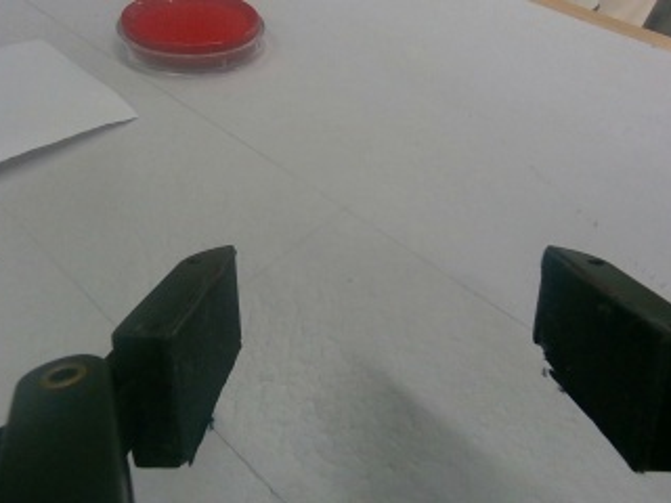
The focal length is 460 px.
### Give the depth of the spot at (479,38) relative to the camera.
Approximately 30.2 centimeters.

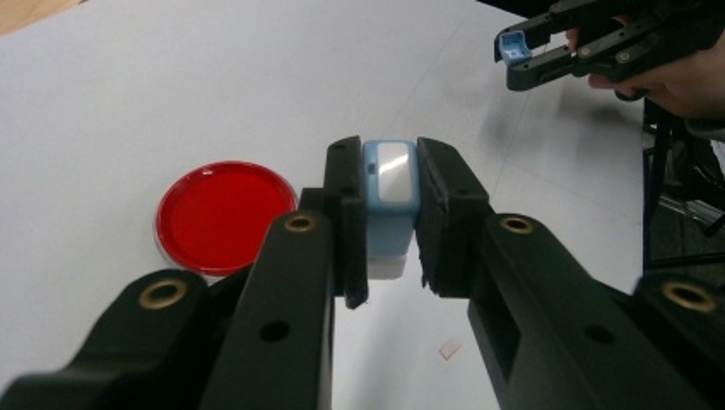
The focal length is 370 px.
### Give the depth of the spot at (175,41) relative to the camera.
Approximately 30.9 centimeters.

